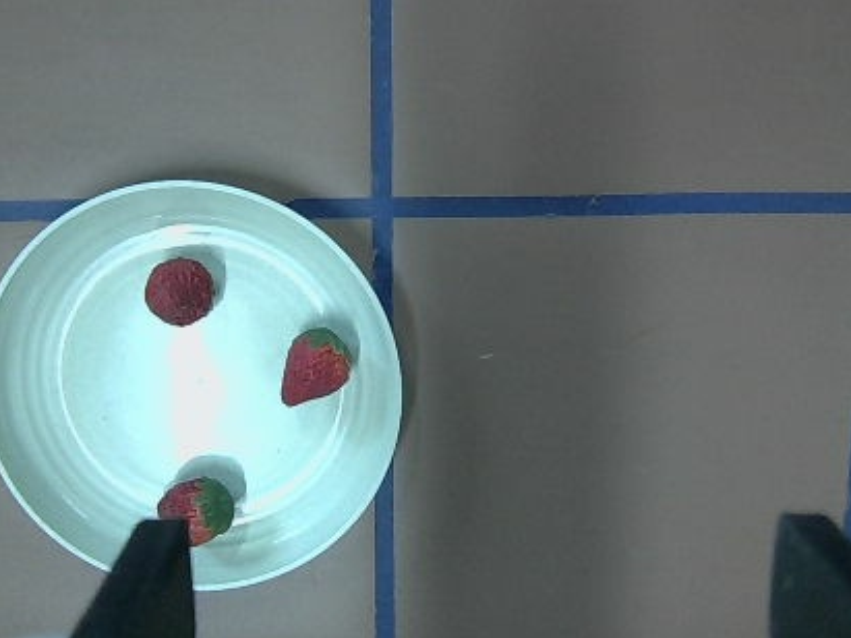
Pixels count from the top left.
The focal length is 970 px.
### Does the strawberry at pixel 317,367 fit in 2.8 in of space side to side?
yep

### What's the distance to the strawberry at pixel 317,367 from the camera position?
45.7 cm

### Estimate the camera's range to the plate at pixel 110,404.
48.7 cm

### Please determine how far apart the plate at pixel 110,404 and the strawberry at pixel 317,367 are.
11.3 cm

